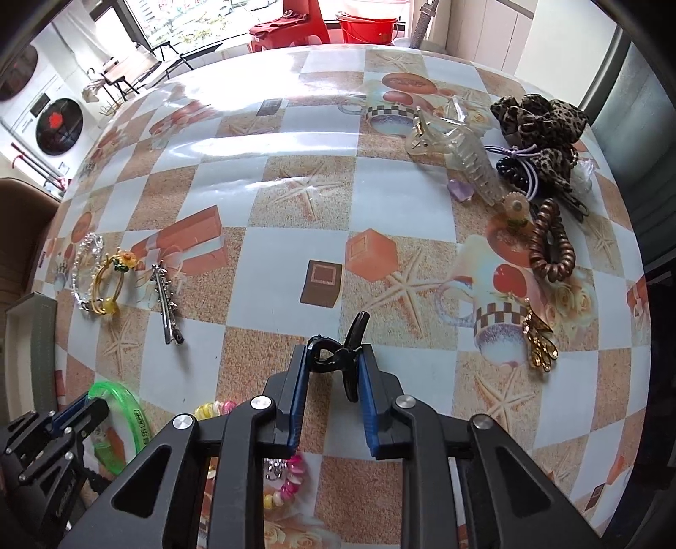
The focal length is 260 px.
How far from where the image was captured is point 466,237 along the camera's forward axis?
14.5cm

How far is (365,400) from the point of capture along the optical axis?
84mm

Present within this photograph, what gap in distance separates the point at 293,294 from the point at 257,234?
0.05 m

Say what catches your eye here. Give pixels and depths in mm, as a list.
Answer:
- black clip (338, 352): 117 mm

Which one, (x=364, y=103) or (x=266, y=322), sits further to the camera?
(x=364, y=103)

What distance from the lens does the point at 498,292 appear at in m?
0.13

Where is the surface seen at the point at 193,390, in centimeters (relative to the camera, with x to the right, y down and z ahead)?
(-8.5, 6.3, 13.5)

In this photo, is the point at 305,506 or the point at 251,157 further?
the point at 251,157

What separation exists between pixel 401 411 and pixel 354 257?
0.314ft

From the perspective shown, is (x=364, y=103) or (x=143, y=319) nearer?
(x=143, y=319)

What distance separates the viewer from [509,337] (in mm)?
126

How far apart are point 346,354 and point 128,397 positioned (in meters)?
0.16

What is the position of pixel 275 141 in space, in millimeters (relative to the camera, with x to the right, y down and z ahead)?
(-44, -118, 181)

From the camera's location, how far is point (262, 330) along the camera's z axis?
0.14m

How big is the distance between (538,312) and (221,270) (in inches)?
8.09

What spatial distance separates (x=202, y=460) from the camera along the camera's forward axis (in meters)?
0.06

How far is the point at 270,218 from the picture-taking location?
16.1cm

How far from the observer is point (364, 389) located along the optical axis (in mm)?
87
